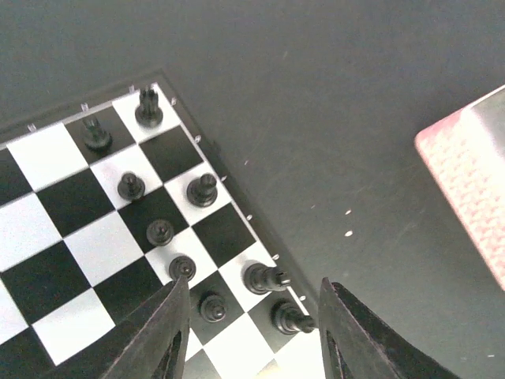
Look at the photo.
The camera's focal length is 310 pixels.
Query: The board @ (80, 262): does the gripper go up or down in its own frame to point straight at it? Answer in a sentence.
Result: For pointing at the board @ (80, 262), the required vertical shift in the gripper's own frame is down.
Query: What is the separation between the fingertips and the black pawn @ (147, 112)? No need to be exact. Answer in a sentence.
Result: From the fingertips, the distance to the black pawn @ (147, 112) comes to 144 mm.
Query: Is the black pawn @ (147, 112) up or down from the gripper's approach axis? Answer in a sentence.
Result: For pointing at the black pawn @ (147, 112), the required vertical shift in the gripper's frame is up.
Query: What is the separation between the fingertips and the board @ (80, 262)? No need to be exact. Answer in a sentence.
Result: From the fingertips, the distance to the board @ (80, 262) comes to 122 mm.
